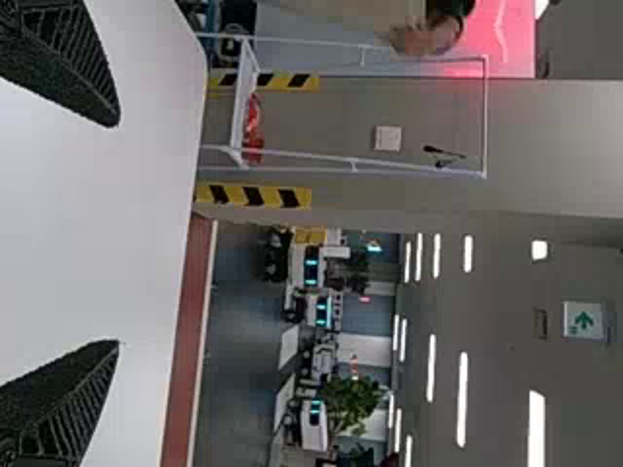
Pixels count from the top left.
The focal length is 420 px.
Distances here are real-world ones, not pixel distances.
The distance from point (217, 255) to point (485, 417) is 384 centimeters.
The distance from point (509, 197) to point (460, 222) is 34 centimeters.
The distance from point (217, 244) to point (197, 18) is 159 centimeters.
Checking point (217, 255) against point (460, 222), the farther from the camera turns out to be point (217, 255).
